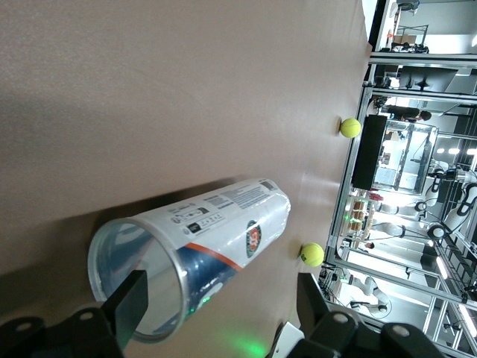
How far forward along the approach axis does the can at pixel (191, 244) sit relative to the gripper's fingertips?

1.4 centimetres

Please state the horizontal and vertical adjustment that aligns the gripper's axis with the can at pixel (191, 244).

left 2.0 centimetres; up 2.3 centimetres

